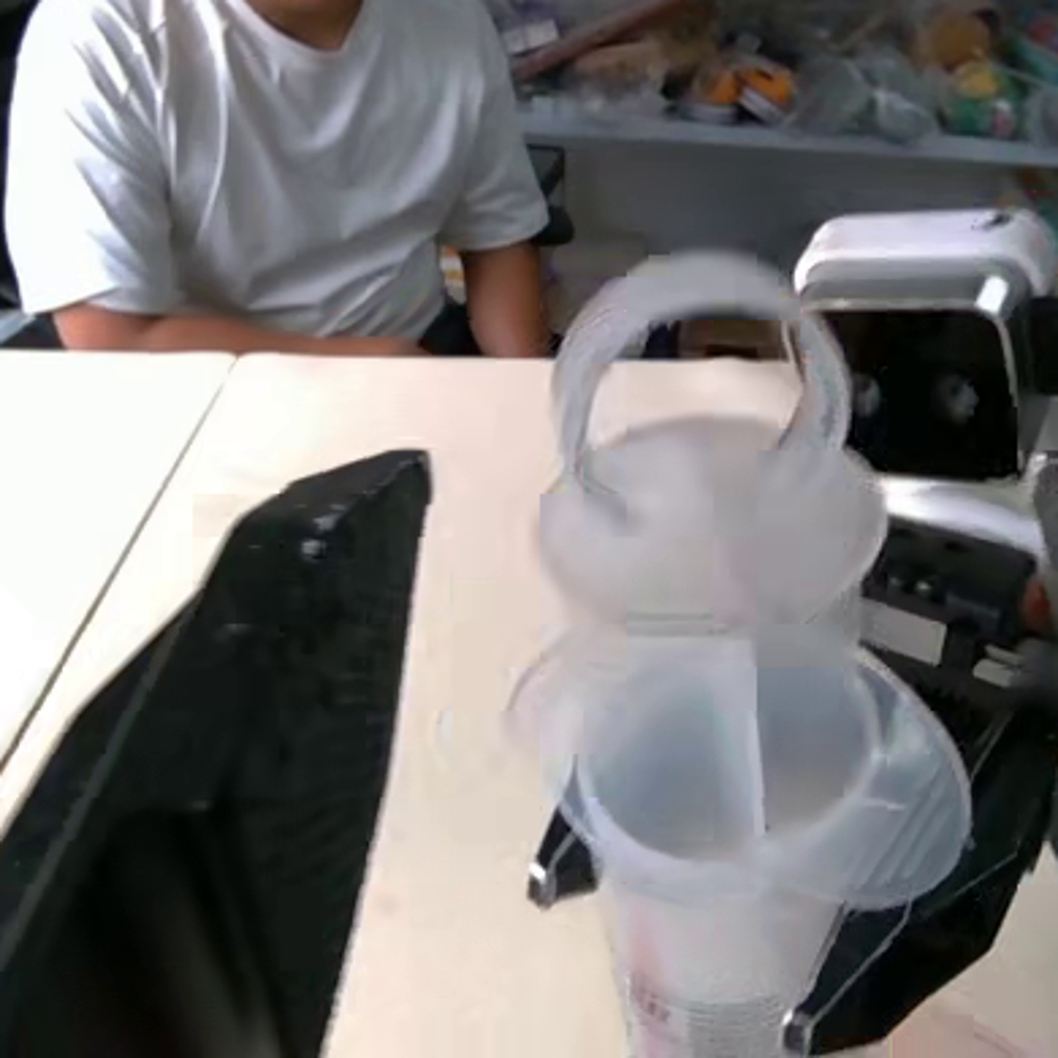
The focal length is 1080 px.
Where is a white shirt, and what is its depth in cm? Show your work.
Pixel: (207, 164)
Endpoints: (15, 105), (526, 148)
Apparent span = sqrt((526 - 15)^2 + (148 - 105)^2) = 513 px
Real span ≈ 47.0 cm
Distance = focal length * real span / apparent span = 1080 * 47.0 / 513 = 98.9 cm
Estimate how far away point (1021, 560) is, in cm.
19.1
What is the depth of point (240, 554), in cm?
7.7
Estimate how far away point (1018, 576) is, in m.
0.185
